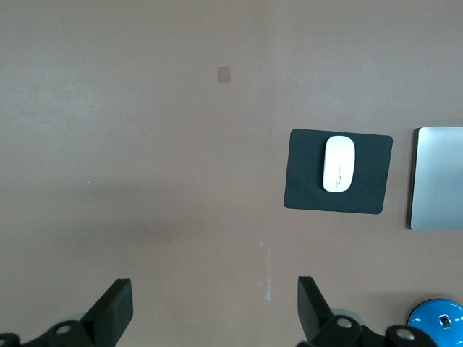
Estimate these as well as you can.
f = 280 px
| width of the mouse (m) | 0.059 |
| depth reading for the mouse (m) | 0.547 |
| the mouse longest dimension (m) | 0.110 |
